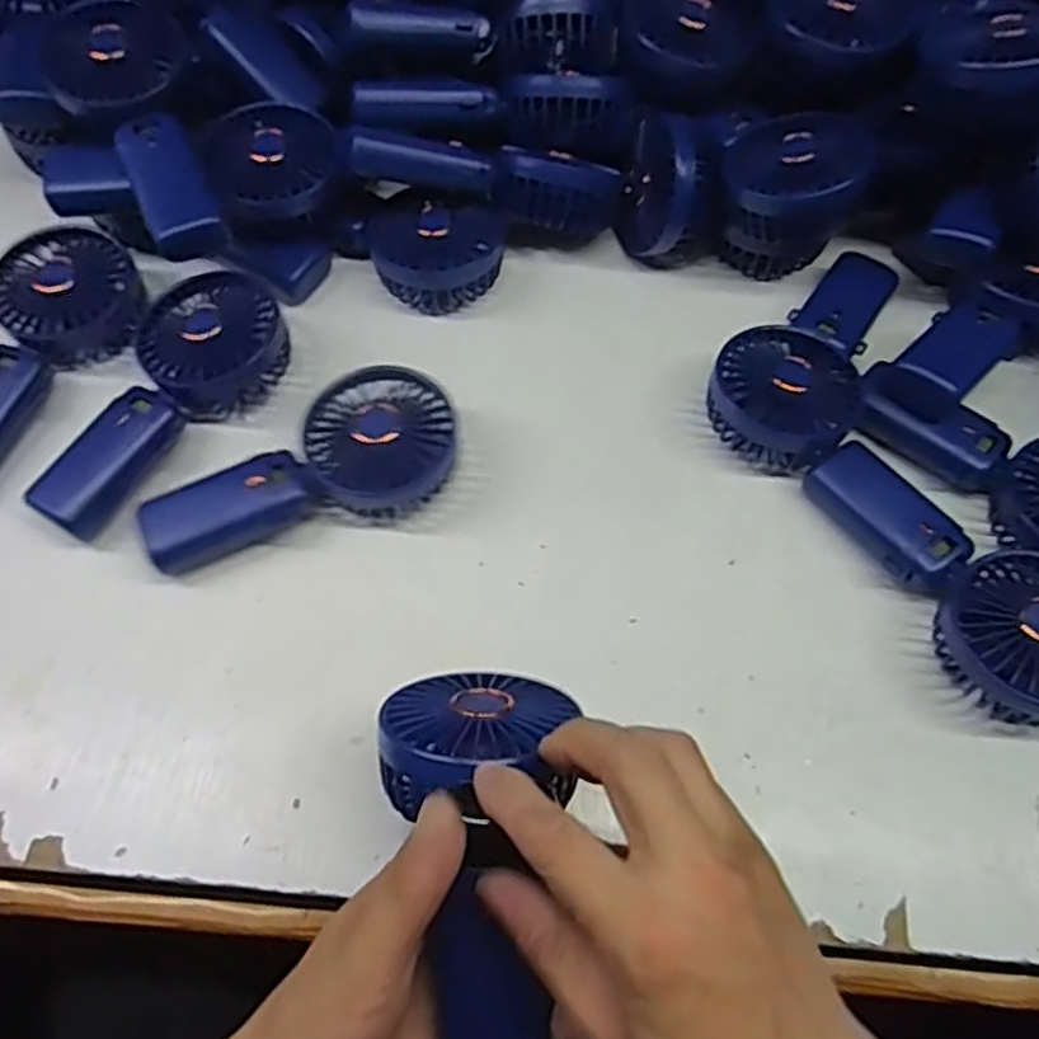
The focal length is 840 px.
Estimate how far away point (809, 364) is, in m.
0.503
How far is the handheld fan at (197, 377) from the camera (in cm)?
49.3
